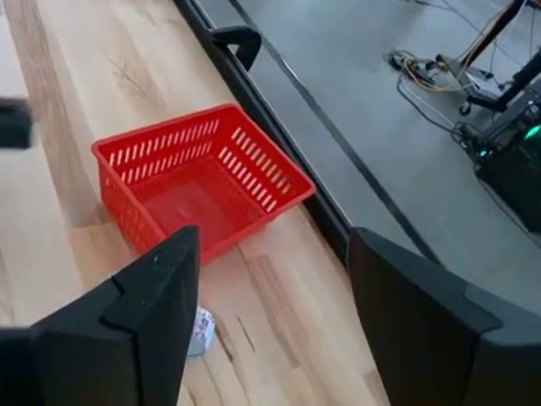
1. How much more must the gripper move forward for its fingers to be level with the red basket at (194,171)?
27.8cm
2. How big is the sideways gap from the hand to the red basket, and which way?
4.7cm to the left
